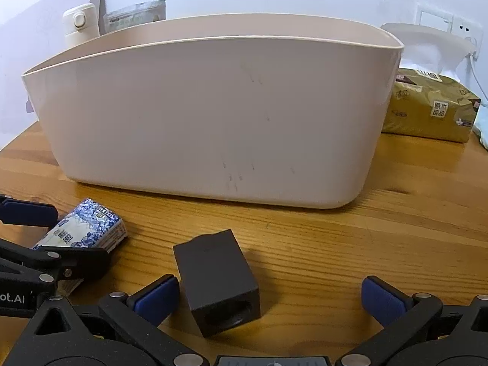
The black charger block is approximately 32 millimetres in width.
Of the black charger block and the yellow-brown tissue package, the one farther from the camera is the yellow-brown tissue package.
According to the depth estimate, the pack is 156 millimetres from the camera.
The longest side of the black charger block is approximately 51 millimetres.
